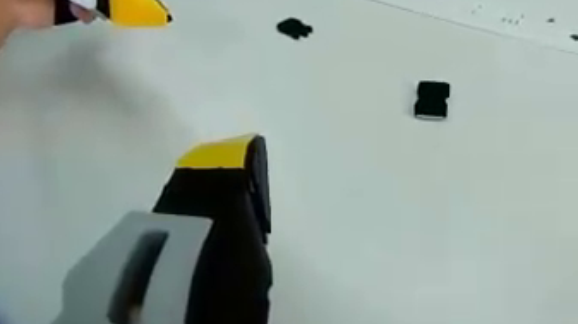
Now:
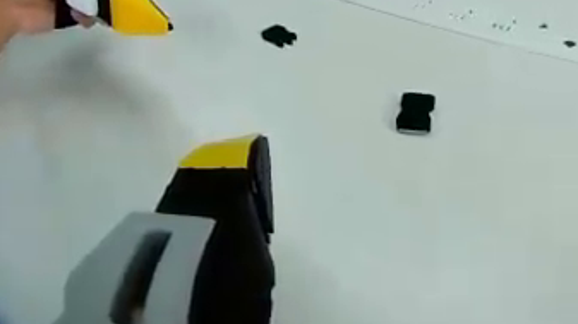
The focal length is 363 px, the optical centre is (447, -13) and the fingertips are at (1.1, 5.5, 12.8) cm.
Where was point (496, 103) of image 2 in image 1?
[506, 93]
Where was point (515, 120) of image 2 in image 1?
[525, 110]
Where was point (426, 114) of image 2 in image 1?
[442, 102]
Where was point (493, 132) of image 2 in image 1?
[504, 121]
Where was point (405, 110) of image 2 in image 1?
[421, 98]
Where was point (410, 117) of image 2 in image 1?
[427, 104]
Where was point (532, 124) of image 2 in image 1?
[541, 113]
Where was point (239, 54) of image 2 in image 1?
[244, 48]
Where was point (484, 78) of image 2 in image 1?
[494, 69]
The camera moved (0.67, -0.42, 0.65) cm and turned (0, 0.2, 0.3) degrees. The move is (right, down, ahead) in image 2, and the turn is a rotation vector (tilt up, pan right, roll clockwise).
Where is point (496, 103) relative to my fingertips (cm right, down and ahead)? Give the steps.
Same point in image 1: (506, 93)
Lens distortion: small
With the camera's turn undone = (506, 93) rotated by (0, -0.2, -0.3) degrees = (505, 93)
Parallax in y = 93 - 103 = -10 px
Pixels from centre = 93 - (-13) = 106 px
Depth = (focal length * move down - pixels from centre * move ahead) / parallax = (363 * (-0.42) - 106 * 0.65) / (-10) = (-152.46 - 68.9) / (-10) = -221.36 / (-10) = 22.1 cm
Right of the camera ≈ 3.1 cm
Down from the camera ≈ 7.4 cm
From the fingertips = (right, down, depth) - fingertips = (3.1, 7.4, 22.1) - (1.1, 5.5, 12.8) = (2.0, 1.9, 9.3) cm
Is that point where the fingertips would close? no
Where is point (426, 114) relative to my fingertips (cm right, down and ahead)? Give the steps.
Same point in image 1: (442, 102)
Lens distortion: too large to triangulate
Depth ≈ 19.8 cm
Right of the camera ≈ -1.2 cm
Down from the camera ≈ 7.3 cm
From the fingertips = (right, down, depth) - fingertips = (-1.2, 7.3, 19.8) - (1.1, 5.5, 12.8) = (-2.3, 1.8, 7.0) cm
Is that point where the fingertips would close? no
